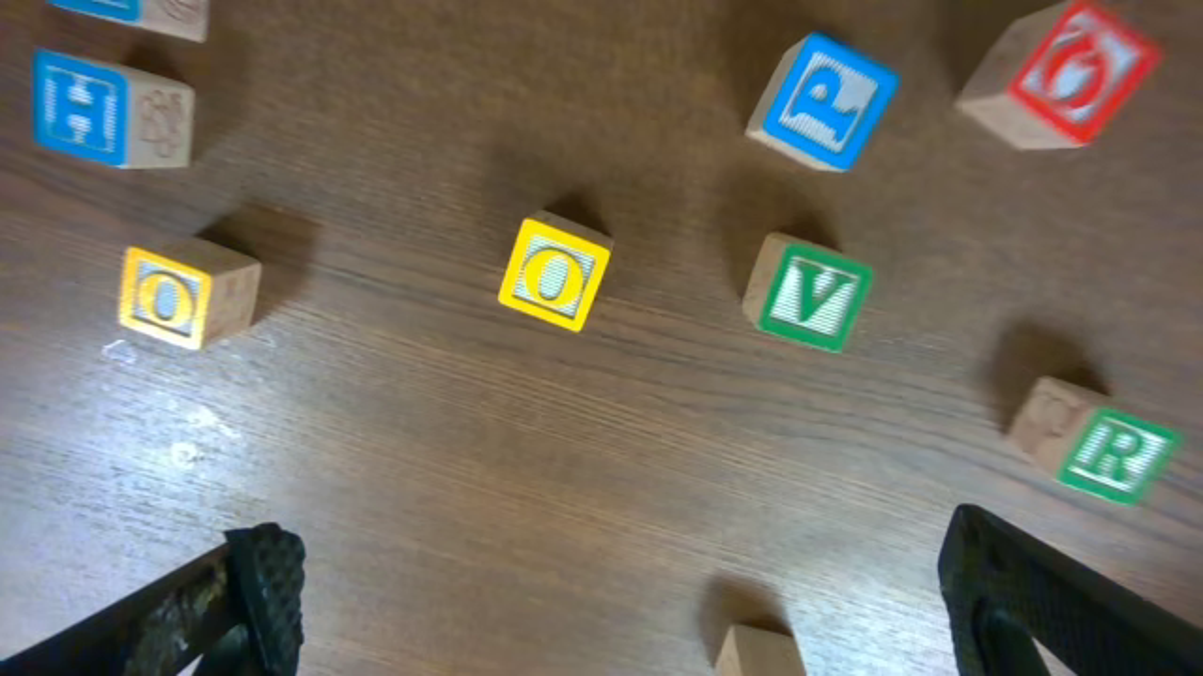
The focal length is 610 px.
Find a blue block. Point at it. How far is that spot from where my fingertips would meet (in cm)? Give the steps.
Where the fingertips would meet: at (597, 554), depth ≈ 9.5 cm
Blue block: at (81, 91), depth ≈ 19.5 cm
Ahead = object depth - fingertip depth = 19.5 - 9.5 = 10.0 cm
Right of the fingertips ≈ -16.7 cm
Down from the fingertips ≈ -11.4 cm
Straight-line distance = √(ahead² + right² + down²) = √(10.0² + (-16.7)² + (-11.4)²) = 22.6 cm
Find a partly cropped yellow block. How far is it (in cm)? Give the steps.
Pixel: (561, 250)
Edges: (513, 253), (599, 286)
Size in the image = √((599 - 513)² + (286 - 253)²) = 92 px
Physical size ≈ 3.0 cm
Distance from the camera = focal length × physical size / size in the image = 610 × 3.0 / 92 = 19.9 cm
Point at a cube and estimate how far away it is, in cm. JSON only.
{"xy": [829, 92], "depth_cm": 18.1}
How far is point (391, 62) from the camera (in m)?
0.216
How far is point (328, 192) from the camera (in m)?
0.230
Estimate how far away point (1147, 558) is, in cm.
24.9
